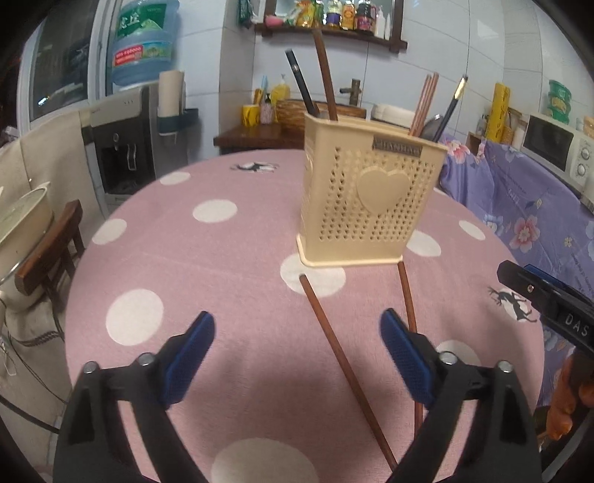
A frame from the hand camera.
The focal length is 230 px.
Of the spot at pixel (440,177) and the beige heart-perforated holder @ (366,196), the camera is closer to the beige heart-perforated holder @ (366,196).
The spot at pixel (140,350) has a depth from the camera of 0.149 meters.
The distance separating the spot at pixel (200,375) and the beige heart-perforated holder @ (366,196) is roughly 0.210 meters.
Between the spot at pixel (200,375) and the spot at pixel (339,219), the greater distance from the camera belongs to the spot at pixel (339,219).
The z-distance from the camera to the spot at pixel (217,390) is 0.139 meters.
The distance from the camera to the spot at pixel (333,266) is 0.255 meters.
